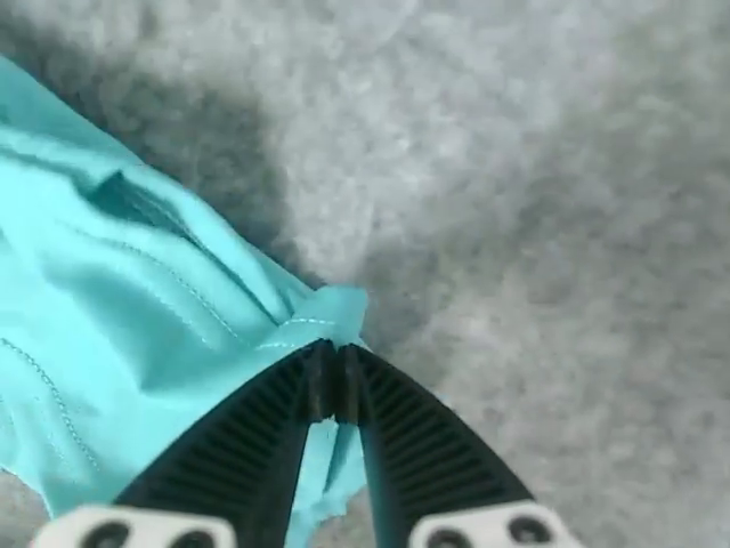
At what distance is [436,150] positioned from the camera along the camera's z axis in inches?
5.04

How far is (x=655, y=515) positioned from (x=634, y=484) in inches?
0.82

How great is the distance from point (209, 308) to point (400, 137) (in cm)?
7.0

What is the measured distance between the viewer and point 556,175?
0.424ft

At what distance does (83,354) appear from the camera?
14.7 centimetres

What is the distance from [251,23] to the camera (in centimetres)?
11.6

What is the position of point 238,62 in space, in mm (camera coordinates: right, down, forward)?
(-32, -49, 120)

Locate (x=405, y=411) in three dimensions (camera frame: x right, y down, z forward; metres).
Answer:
(0.006, 0.028, 0.106)

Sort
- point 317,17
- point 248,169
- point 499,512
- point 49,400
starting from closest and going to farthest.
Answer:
point 499,512 < point 317,17 < point 248,169 < point 49,400

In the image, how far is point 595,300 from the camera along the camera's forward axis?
0.148 metres

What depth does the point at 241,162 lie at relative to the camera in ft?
0.437

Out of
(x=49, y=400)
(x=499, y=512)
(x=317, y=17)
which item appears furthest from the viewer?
(x=49, y=400)

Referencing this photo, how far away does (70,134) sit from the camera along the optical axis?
0.124 metres

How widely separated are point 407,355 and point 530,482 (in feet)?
0.243

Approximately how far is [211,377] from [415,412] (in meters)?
0.066

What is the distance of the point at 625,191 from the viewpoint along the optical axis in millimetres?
130

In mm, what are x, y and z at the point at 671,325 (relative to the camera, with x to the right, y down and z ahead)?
(86, 15, 151)

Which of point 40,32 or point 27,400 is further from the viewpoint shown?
point 27,400

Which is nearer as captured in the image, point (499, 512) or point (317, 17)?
point (499, 512)

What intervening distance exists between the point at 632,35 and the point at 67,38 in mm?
128

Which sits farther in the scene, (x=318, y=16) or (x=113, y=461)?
(x=113, y=461)

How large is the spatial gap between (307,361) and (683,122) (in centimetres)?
10.4

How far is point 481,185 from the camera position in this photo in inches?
5.20
